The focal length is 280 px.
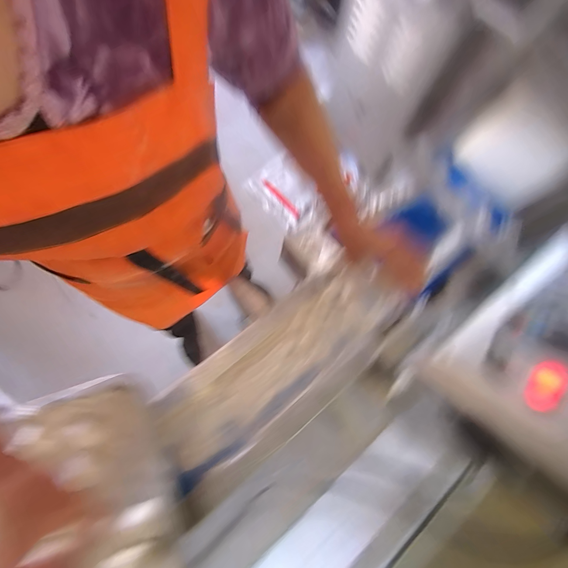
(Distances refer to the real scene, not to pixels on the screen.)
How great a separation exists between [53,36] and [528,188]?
2.440ft

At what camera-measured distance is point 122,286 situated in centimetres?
49.8

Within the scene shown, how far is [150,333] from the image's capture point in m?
1.001

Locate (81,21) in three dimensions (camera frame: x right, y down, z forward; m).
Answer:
(-0.108, -0.140, 0.148)

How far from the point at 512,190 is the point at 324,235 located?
0.441 meters

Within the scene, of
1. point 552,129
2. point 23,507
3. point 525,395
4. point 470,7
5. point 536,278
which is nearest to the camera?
point 23,507

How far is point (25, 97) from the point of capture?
5.97 inches

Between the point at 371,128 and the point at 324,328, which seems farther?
the point at 371,128

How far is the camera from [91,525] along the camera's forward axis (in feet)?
0.916

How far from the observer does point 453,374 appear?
36.0cm

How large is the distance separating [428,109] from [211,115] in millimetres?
843

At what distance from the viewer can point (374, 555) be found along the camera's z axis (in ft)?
1.713

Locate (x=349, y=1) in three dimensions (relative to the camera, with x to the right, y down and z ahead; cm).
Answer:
(20.8, -90.4, 89.8)

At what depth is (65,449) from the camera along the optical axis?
323 mm

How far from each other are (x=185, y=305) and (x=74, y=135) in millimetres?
502

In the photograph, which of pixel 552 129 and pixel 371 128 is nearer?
pixel 552 129

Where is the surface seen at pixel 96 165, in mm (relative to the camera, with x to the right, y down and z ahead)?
(-136, -85, 200)

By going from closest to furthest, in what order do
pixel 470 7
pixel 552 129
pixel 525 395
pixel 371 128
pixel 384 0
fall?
pixel 525 395, pixel 552 129, pixel 470 7, pixel 384 0, pixel 371 128

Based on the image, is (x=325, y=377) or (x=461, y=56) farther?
(x=461, y=56)

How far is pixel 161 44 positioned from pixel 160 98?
0.103ft

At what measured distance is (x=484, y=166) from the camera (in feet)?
2.108

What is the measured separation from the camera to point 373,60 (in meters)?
0.939

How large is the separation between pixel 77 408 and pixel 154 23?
0.410 meters
